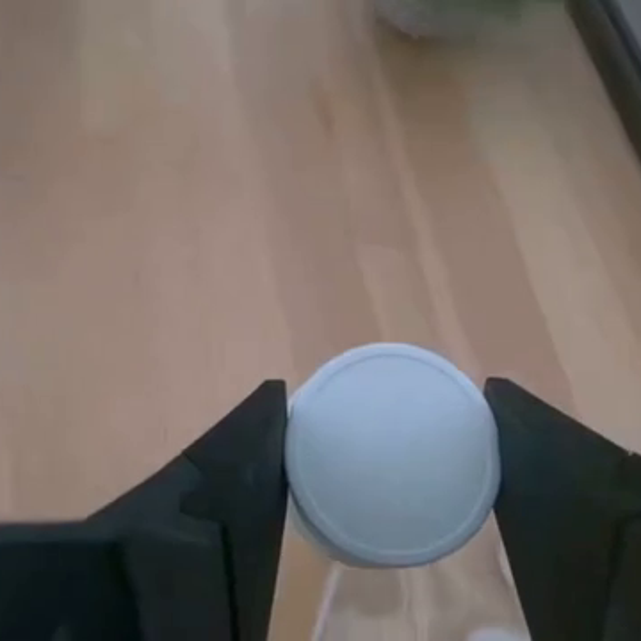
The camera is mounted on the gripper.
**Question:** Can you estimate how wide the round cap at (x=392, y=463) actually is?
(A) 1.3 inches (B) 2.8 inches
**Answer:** (A)

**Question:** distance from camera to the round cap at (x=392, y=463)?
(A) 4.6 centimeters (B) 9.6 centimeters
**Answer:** (B)

